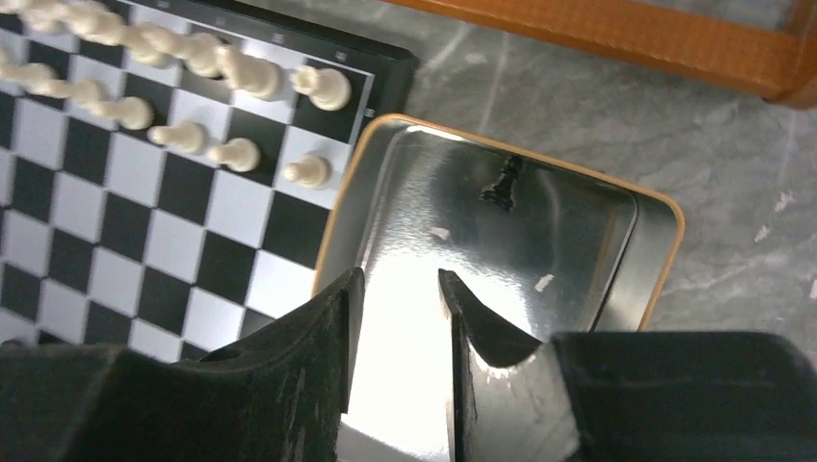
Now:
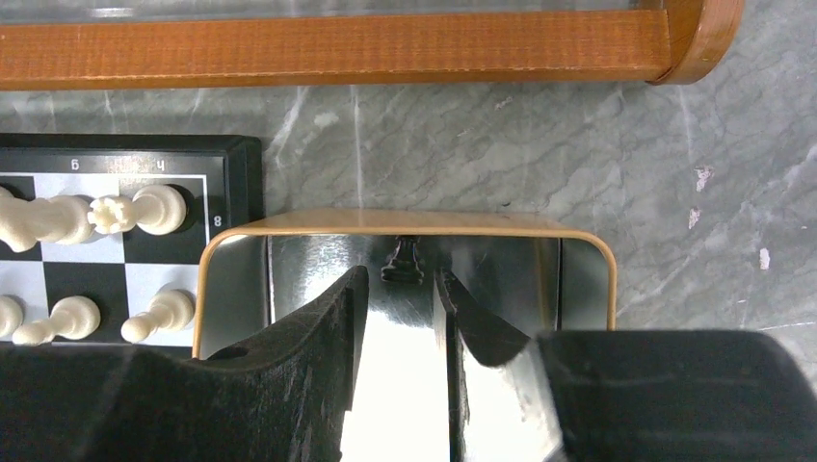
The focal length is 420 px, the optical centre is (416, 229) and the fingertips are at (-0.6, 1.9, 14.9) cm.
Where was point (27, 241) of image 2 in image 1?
[239, 83]
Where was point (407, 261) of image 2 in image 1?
[505, 189]
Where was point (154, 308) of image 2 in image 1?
[304, 163]
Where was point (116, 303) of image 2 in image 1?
[273, 153]
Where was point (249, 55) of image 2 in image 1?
out of view
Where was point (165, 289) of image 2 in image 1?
[311, 153]
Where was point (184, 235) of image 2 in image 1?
[338, 116]
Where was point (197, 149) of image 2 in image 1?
[371, 51]
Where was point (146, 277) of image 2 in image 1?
[301, 140]
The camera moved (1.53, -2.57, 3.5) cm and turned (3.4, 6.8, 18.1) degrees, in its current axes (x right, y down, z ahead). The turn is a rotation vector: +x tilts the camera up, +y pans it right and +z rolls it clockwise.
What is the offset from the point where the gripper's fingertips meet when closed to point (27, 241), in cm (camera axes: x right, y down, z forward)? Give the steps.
In image 1: (239, 83)
Lens distortion: small
Corrected for the turn = (239, 83) rotated by (-3.4, -6.8, -18.1) degrees = (145, 174)
Shift in x = 145 - 27 = 118 px
Pixels from centre = 145 - 416 = -271 px
Depth = (focal length · move right - pixels from centre · move ahead) / shift = (420 · 1.53 - (-271) · 3.5) / 118 = (642.6 - (-948.5)) / 118 = 1591.1 / 118 = 13.5 cm
Right of the camera ≈ -12.7 cm
Down from the camera ≈ 0.4 cm
Offset = (right, down, depth) - fingertips = (-12.7, 0.4, 13.5) - (-0.6, 1.9, 14.9) = (-12.1, -1.5, -1.4) cm
Would the fingertips close on that exact spot? no
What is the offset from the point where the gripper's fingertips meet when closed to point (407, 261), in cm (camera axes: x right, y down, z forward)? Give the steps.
In image 1: (505, 189)
Lens distortion: small
Corrected for the turn = (505, 189) rotated by (-3.4, -6.8, -18.1) degrees = (442, 197)
Shift in y = 197 - 261 = -64 px
Pixels from centre = 197 - 229 = -32 px
Depth = (focal length · move down - pixels from centre · move ahead) / shift = (420 · (-2.57) - (-32) · 3.5) / (-64) = (-1079.4 - (-112)) / (-64) = -967.4 / (-64) = 15.1 cm
Right of the camera = (x - centre x) · depth / focal length = (407 - 416) · 15.1 / 420 = -0.3 cm
Down from the camera = (y - centre y) · depth / focal length = (261 - 229) · 15.1 / 420 = 1.2 cm
Offset = (right, down, depth) - fingertips = (-0.3, 1.2, 15.1) - (-0.6, 1.9, 14.9) = (0.3, -0.7, 0.2) cm
Would the fingertips close on that exact spot? maybe
